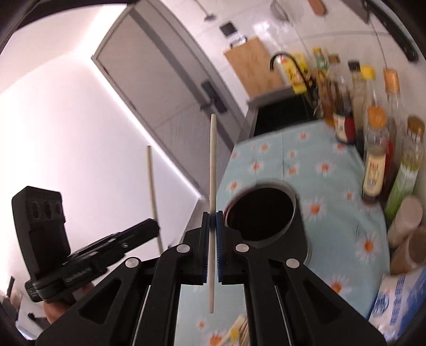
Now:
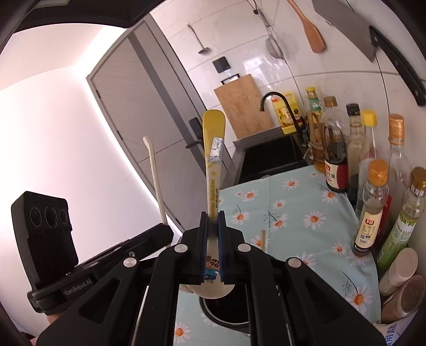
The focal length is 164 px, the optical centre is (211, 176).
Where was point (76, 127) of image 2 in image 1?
[87, 105]
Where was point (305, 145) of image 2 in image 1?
[315, 102]
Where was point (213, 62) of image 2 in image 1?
[220, 27]
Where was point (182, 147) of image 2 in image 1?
[195, 110]
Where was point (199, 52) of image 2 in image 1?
[204, 19]
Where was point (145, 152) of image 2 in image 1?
[159, 118]
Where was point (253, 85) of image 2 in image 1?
[262, 47]
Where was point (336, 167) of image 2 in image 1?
[343, 120]
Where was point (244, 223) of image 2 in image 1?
[260, 173]
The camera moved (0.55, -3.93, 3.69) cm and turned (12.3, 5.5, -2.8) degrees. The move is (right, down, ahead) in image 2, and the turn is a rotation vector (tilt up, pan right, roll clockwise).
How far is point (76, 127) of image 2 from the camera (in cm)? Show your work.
Match in image 1: (87, 105)
Lens distortion: too large to triangulate
Depth ≈ 103.3 cm
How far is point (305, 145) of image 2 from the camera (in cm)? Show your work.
Match in image 1: (315, 102)
Lens distortion: too large to triangulate
Depth ≈ 68.3 cm
